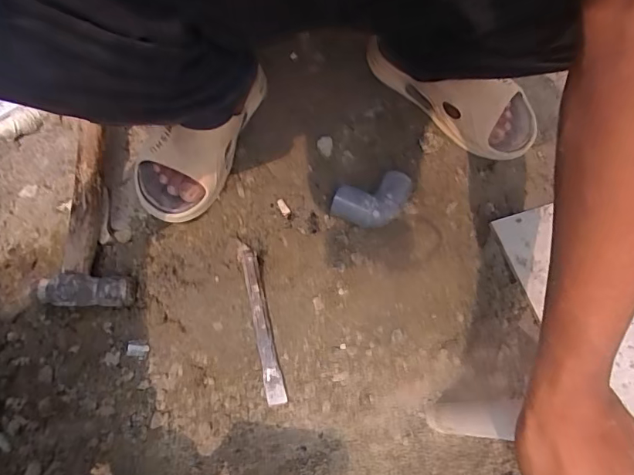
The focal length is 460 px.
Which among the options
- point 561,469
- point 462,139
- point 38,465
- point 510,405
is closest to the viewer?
point 561,469

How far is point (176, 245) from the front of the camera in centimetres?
56.4

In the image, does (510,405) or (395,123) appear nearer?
(510,405)

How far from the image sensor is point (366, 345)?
526 millimetres

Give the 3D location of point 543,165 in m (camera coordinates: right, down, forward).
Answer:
(0.305, -0.097, 0.619)

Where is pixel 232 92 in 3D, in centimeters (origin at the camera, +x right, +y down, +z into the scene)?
(-9.0, -15.4, 48.4)

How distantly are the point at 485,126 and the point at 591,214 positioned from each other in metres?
0.36

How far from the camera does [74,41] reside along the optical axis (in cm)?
24.7

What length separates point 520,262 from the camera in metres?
0.51

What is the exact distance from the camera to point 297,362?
51.4 cm

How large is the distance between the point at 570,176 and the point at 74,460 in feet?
1.74

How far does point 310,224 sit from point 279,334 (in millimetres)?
139

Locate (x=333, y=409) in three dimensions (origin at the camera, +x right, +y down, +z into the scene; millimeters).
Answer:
(18, 190, 507)

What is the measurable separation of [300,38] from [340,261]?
37.1cm

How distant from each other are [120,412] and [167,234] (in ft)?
0.68

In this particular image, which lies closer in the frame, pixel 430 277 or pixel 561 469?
pixel 561 469

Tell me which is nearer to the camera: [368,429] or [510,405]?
[510,405]

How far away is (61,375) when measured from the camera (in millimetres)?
514

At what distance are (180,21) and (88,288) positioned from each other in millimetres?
334

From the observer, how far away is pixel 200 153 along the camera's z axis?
0.55 metres

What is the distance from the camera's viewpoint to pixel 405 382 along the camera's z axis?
1.722 ft

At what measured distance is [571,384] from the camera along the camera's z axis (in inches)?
11.05

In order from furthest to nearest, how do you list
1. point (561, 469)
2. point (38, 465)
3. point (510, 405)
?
point (38, 465), point (510, 405), point (561, 469)
